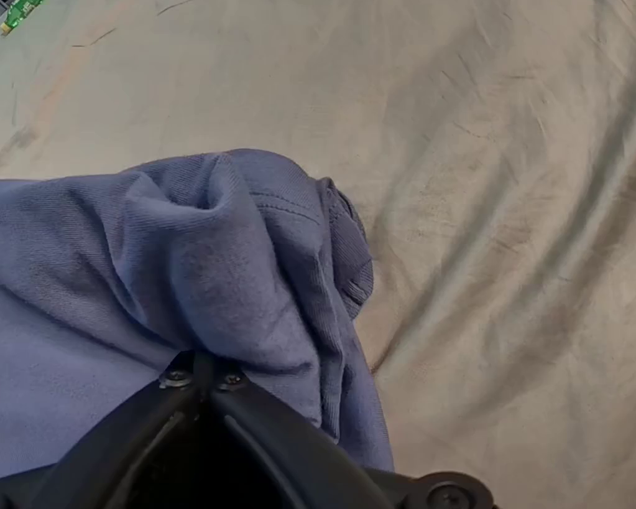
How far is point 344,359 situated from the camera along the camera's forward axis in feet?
0.33

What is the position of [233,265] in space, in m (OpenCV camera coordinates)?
(-0.021, 0.003, 0.086)

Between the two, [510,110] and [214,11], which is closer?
[510,110]

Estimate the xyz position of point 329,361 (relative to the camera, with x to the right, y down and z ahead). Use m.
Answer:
(0.004, 0.030, 0.099)

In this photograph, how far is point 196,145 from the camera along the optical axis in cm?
15.6

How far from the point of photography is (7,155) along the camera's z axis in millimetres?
212

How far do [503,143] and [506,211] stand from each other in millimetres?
28

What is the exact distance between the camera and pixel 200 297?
8.6 centimetres

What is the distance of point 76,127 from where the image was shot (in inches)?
7.62

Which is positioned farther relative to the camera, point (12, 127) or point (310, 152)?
point (12, 127)

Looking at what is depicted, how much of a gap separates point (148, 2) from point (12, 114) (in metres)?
0.19

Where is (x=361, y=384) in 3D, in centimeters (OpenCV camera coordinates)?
(1.4, 3.8, 10.1)

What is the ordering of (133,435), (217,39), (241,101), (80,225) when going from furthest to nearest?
(217,39) > (241,101) > (80,225) > (133,435)

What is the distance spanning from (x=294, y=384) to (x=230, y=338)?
0.02m

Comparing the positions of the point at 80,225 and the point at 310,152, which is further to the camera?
the point at 310,152

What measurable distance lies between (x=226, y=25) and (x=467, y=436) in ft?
0.79

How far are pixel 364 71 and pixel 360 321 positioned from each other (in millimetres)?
107

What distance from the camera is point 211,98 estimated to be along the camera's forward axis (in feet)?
0.54

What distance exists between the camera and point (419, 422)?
0.322 feet

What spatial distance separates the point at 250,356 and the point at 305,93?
118mm

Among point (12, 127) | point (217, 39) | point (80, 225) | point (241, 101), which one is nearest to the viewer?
point (80, 225)

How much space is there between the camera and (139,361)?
4.44 inches

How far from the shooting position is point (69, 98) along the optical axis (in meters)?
0.21
